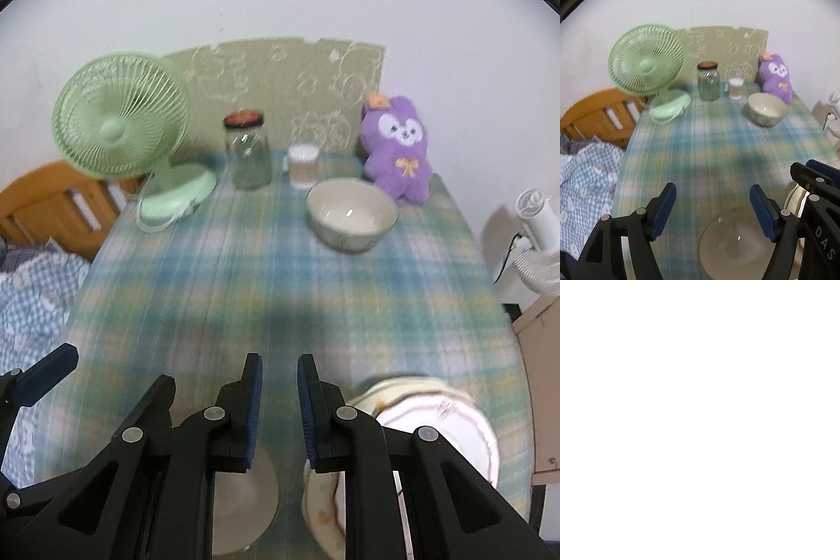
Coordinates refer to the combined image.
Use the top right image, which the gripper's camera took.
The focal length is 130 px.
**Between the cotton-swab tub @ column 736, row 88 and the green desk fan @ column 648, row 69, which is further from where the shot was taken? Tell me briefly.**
The cotton-swab tub is more distant.

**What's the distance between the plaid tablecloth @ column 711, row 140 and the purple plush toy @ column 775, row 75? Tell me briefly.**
Estimated: 36 cm.

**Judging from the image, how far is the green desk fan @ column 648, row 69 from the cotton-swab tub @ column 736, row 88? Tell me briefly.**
30 cm

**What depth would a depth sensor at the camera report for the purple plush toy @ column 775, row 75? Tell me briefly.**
It's about 40 cm away.

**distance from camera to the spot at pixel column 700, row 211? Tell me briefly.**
24 cm, roughly.

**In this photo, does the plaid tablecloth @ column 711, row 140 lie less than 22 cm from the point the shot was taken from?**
No

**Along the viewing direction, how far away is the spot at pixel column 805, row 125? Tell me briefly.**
Around 36 cm.

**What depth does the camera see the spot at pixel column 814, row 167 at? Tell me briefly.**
Somewhere near 9 cm.

